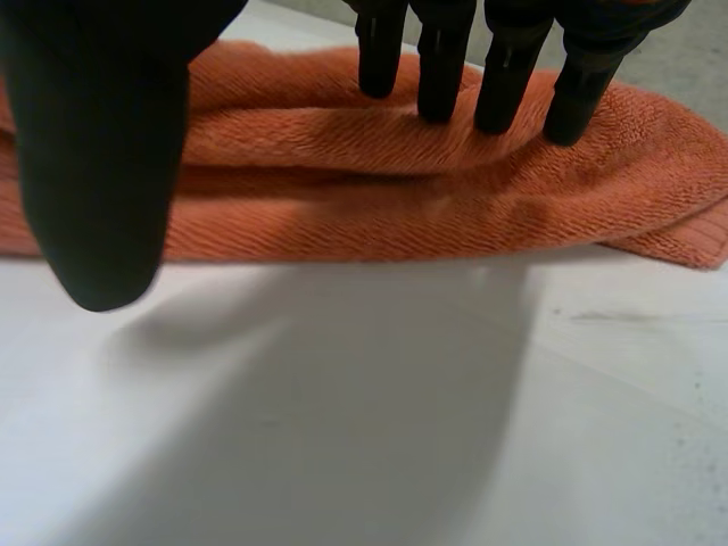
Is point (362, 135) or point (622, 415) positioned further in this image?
point (362, 135)

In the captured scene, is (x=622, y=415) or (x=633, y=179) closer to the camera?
(x=622, y=415)

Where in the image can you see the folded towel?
(397, 193)

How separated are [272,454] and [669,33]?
640mm

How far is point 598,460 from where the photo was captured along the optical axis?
11.8 centimetres

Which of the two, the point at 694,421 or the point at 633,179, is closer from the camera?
the point at 694,421

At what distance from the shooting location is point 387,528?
97 millimetres

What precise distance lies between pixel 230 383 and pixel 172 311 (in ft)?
0.12

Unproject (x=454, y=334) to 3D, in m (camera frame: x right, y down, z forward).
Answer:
(0.031, 0.022, 0.148)

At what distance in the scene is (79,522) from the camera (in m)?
0.10

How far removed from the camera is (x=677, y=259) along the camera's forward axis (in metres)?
0.22

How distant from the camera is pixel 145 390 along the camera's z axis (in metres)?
0.12

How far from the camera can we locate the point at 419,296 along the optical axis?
0.526ft

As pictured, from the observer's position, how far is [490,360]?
0.14 metres

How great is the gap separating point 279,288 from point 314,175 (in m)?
0.06

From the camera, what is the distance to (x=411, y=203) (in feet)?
0.62

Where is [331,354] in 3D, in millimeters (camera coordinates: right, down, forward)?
(-8, 25, 134)

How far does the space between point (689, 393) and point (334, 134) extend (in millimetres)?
152
